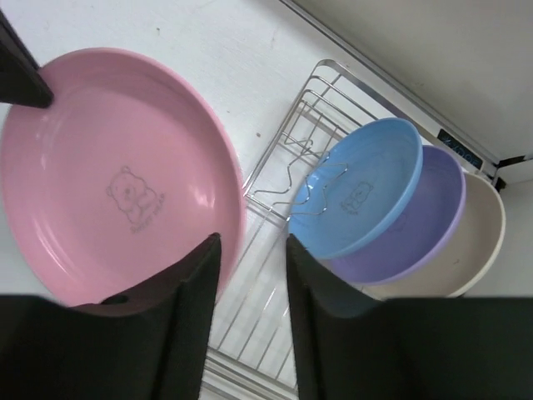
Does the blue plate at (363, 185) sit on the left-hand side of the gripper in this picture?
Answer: no
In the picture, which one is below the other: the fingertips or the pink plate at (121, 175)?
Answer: the fingertips
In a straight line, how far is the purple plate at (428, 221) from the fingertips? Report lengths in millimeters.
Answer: 280 mm
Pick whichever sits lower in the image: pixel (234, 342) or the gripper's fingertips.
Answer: pixel (234, 342)
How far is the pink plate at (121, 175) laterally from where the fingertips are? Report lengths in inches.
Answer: left: 4.1 in
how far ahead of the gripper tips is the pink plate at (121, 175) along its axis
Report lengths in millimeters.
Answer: 91 mm
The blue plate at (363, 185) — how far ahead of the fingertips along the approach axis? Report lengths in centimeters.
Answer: 18.9 cm
